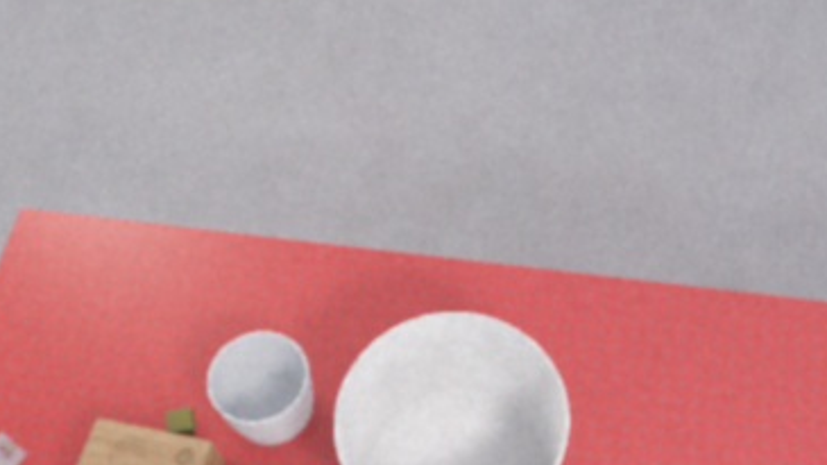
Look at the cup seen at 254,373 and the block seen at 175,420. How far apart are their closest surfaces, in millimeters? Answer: about 28 mm
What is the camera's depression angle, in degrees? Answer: about 59 deg
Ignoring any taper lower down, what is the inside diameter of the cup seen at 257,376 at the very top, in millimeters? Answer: about 71 mm
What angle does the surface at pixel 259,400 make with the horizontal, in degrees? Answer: about 0 deg
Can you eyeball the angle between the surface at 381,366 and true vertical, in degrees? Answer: about 4 deg
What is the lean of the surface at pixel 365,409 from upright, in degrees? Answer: about 4 deg
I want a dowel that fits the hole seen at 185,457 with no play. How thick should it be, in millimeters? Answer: about 14 mm
